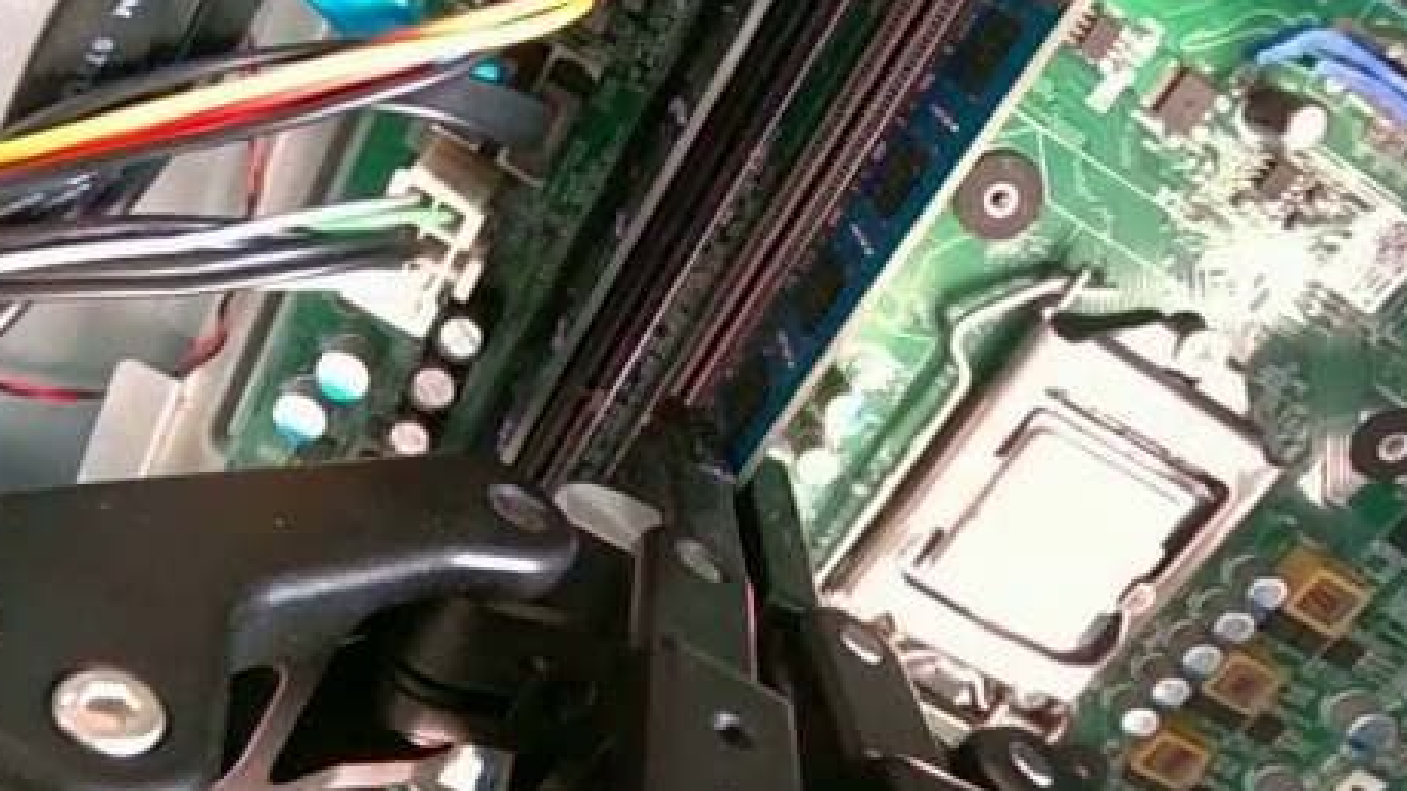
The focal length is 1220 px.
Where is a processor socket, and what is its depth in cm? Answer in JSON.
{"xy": [1095, 476], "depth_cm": 18.2}
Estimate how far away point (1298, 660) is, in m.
0.202
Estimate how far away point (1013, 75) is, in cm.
14.1
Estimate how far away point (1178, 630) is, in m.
0.197
